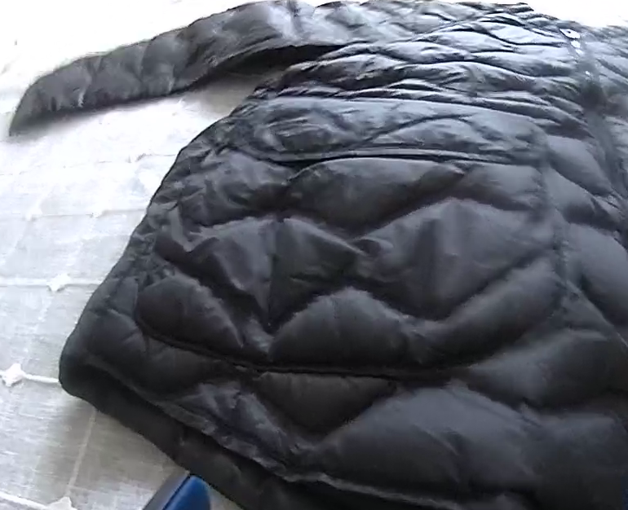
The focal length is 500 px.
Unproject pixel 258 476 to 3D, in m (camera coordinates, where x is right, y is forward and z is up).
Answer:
(-0.026, 0.194, -0.090)

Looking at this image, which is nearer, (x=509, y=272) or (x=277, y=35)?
(x=509, y=272)

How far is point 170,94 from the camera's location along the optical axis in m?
0.515

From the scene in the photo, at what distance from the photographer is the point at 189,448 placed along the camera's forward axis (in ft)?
0.683

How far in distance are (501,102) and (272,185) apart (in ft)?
0.651

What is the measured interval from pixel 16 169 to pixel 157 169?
0.189 metres

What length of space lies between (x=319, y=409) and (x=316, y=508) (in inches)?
1.63

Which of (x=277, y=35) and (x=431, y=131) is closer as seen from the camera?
(x=431, y=131)

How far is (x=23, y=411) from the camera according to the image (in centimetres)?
25.5

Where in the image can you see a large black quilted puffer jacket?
(477, 279)

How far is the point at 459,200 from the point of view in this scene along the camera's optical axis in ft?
0.865

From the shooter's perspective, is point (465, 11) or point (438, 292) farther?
point (465, 11)

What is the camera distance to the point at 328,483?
0.592ft

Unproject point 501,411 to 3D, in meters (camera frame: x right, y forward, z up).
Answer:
(0.073, 0.179, -0.061)

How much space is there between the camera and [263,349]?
0.228m

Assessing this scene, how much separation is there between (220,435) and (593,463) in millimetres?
155

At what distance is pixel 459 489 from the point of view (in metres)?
0.163

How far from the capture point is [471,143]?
306 millimetres
